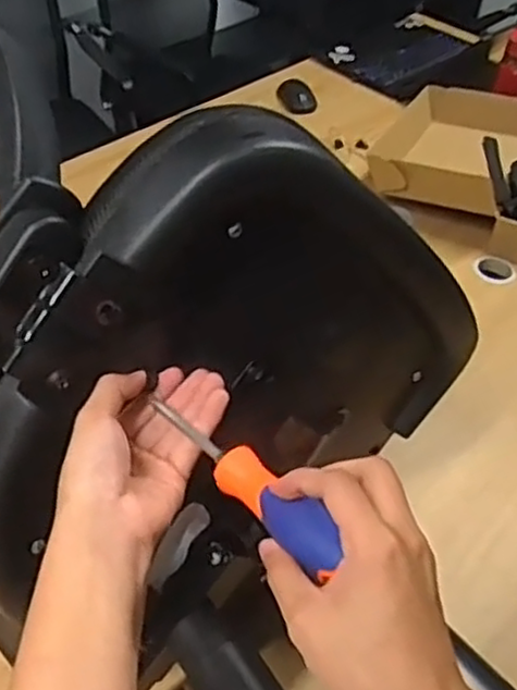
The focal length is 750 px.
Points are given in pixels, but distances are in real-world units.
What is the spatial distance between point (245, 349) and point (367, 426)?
279 millimetres

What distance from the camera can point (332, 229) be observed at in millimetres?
514

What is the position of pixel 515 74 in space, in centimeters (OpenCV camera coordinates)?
(48.6, -51.1, 141.9)

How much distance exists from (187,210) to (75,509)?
18.4 cm

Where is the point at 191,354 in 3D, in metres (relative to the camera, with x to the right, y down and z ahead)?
(-0.046, 0.006, 0.516)

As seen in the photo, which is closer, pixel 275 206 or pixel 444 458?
pixel 275 206

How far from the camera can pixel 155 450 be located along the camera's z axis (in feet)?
1.554

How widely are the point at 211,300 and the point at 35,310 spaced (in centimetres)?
11.9

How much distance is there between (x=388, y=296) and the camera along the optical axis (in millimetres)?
606

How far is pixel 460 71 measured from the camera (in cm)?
175.2

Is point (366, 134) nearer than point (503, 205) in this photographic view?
No

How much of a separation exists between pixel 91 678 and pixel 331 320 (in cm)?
33.5

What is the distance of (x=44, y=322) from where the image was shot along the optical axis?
0.447 metres

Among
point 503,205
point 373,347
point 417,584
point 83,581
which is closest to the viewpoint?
point 417,584

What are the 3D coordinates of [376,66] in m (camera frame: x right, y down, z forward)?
(0.269, -0.633, 1.719)

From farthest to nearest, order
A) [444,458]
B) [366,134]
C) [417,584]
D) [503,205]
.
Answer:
1. [366,134]
2. [503,205]
3. [444,458]
4. [417,584]

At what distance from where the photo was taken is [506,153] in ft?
4.474

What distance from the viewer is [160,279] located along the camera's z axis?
0.471m

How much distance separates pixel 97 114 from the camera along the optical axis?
2297 millimetres

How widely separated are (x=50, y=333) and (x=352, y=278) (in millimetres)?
229

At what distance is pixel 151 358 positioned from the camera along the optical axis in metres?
0.499

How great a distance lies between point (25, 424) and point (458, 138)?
118.9 centimetres

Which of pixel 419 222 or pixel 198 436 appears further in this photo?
pixel 419 222
